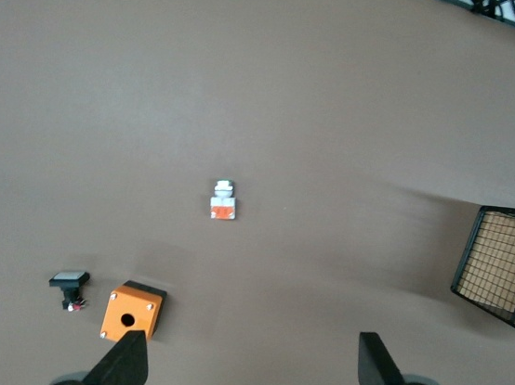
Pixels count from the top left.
Prompt: What is the lateral distance, with direction, from the gripper tips to the orange box at [135, 307]? (Unit: centimeters)
Response: About 20.5cm left.

Prompt: How far ahead, along the approach direction, is the orange box at [135, 307] from the gripper fingers? (Unit: centimeters)
Response: Estimated 37.7cm.

